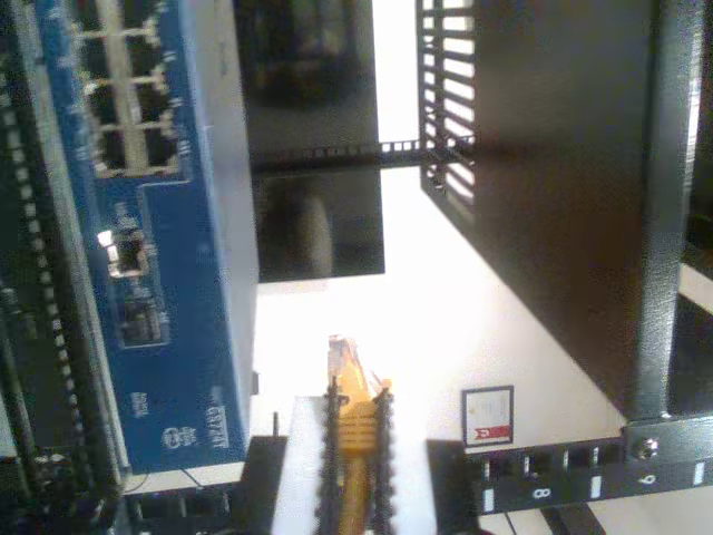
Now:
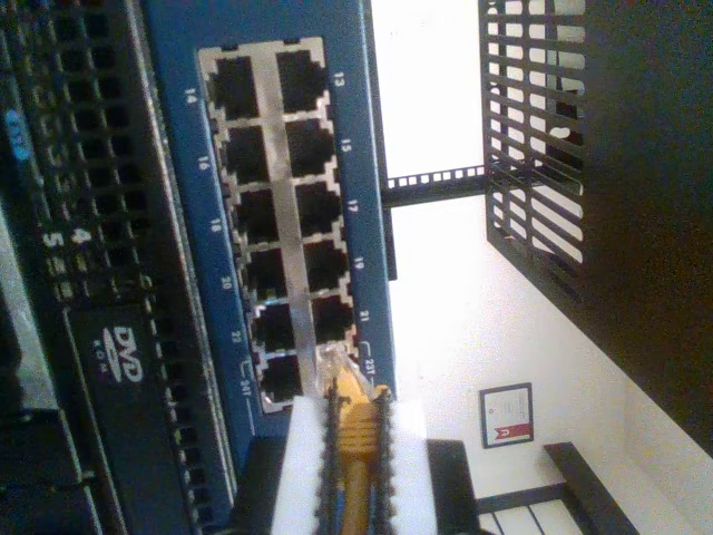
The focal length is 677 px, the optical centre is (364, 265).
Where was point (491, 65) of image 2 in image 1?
[426, 19]
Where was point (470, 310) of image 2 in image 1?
[456, 310]
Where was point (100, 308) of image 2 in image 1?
out of view
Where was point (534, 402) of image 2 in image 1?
[515, 405]
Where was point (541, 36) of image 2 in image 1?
out of view
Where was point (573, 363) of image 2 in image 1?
[555, 368]
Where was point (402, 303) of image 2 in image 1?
[390, 300]
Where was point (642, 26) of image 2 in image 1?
out of view
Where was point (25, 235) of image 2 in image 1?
out of view
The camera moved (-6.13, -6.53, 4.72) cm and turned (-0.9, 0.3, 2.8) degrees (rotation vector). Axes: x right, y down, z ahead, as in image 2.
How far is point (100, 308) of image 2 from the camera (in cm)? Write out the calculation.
Same point in image 1: out of view, so can't triangulate
Depth ≈ 14.5 cm
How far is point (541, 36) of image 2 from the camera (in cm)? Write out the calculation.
Same point in image 1: out of view, so can't triangulate
Depth ≈ 44.0 cm
